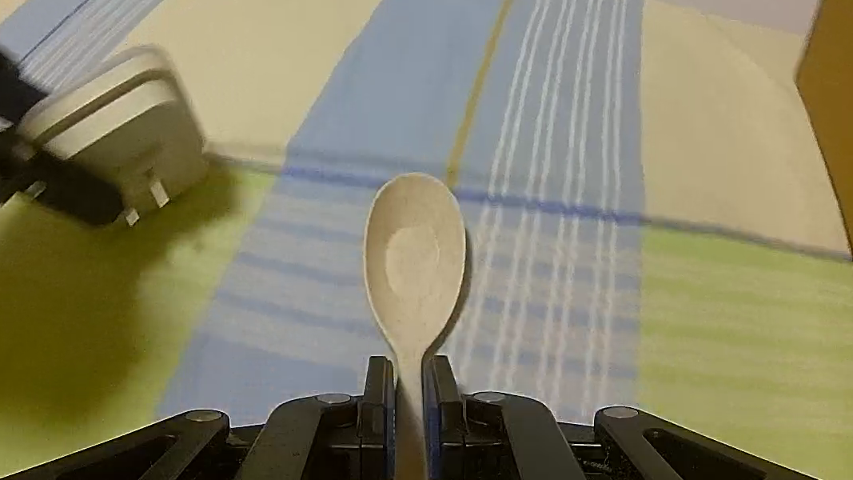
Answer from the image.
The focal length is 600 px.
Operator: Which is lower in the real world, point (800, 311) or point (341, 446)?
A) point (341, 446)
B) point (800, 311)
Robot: B
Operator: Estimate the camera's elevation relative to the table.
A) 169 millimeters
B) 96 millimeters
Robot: A
